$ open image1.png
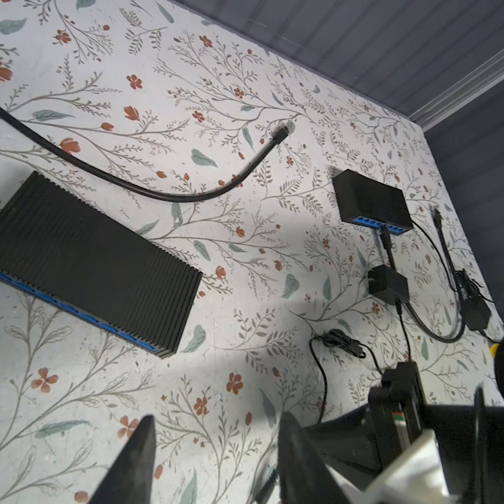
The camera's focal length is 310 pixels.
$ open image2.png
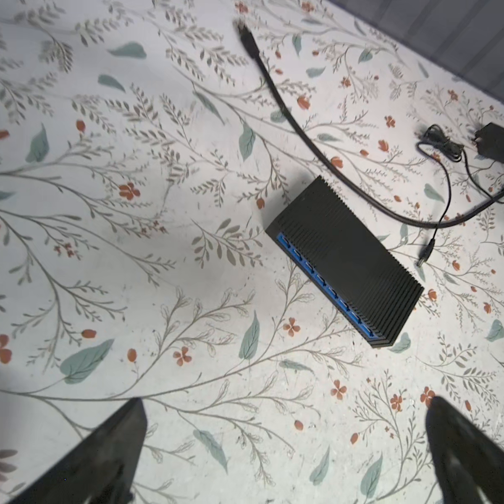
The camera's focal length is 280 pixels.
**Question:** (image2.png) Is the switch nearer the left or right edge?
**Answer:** Right.

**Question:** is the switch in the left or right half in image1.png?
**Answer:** Left.

